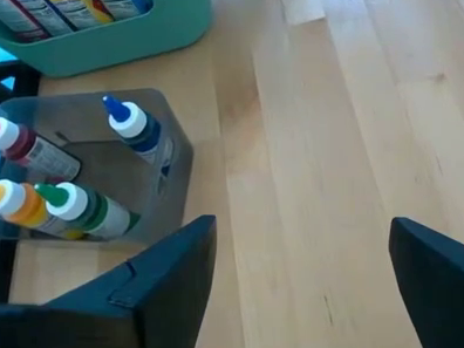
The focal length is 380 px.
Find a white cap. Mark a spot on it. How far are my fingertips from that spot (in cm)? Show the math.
Where the fingertips would meet: pixel (302, 232), depth ~ 11.0 cm
White cap: pixel (72, 209), depth ~ 29.5 cm
Forward = object depth - fingertip depth = 29.5 - 11.0 = 18.5 cm
Right of the fingertips ~ -16.3 cm
Down from the fingertips ~ 1.4 cm
Total distance = sqrt(forward**2 + right**2 + down**2) = sqrt(18.5**2 + (-16.3)**2 + 1.4**2) = 24.7 cm
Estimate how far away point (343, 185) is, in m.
0.354
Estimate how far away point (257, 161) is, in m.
0.384
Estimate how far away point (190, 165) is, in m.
0.394
